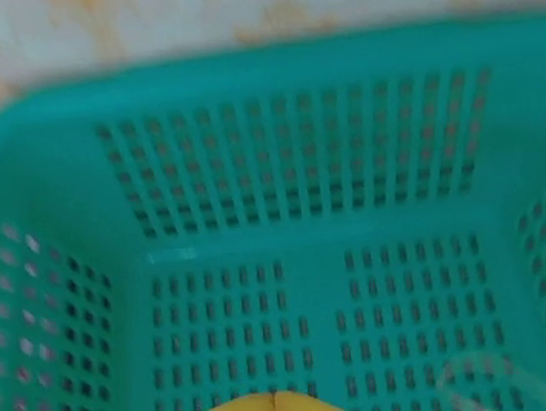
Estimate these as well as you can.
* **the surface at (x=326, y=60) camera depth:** 23.3 cm.
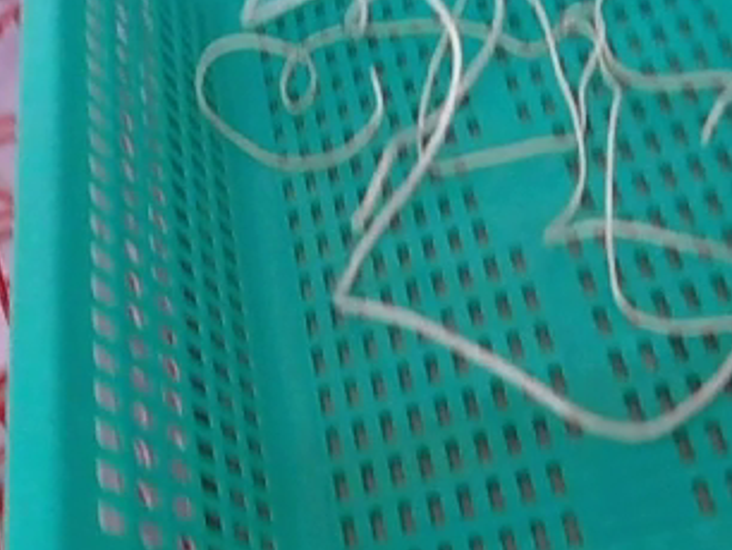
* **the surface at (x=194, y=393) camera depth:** 25.8 cm.
